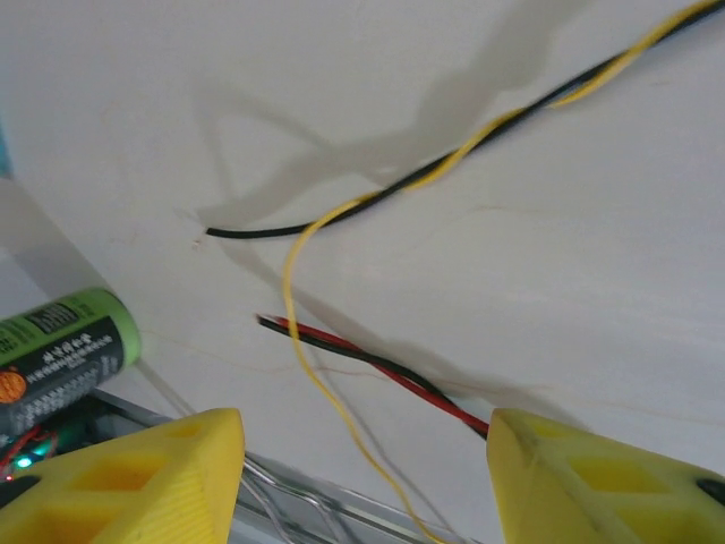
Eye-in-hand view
The TCP must translate sideways to align with the label located at (51,376), by 14 centimetres left.
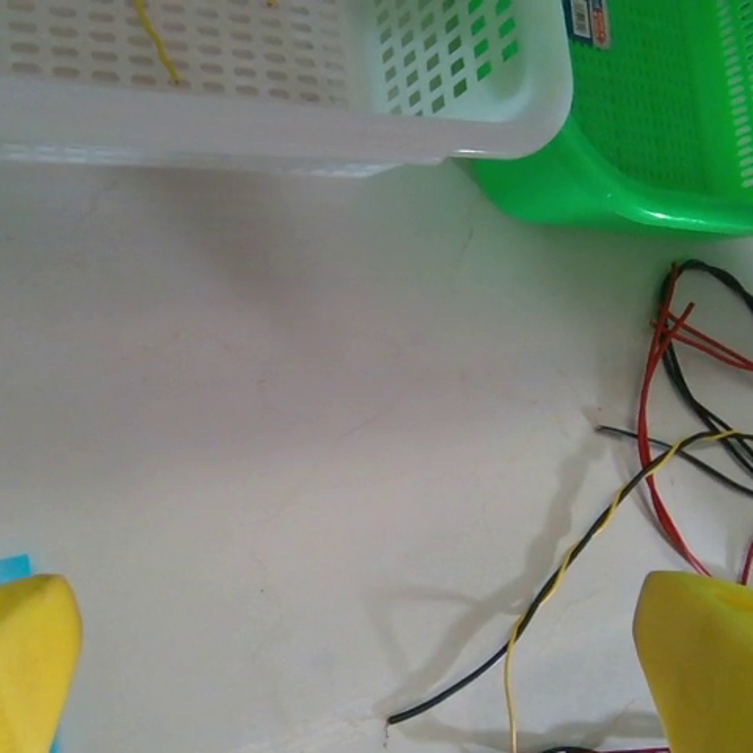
The TCP must translate sideways to align with the small printed label located at (584,30), by 15 centimetres right.
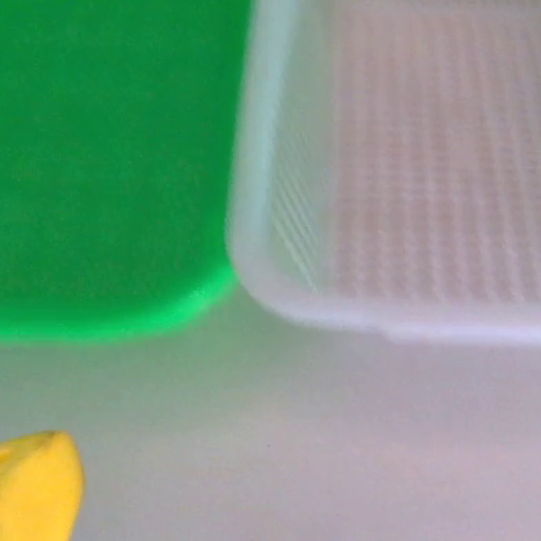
The TCP must translate sideways to align with the green basket located at (73,53), by 20 centimetres left.
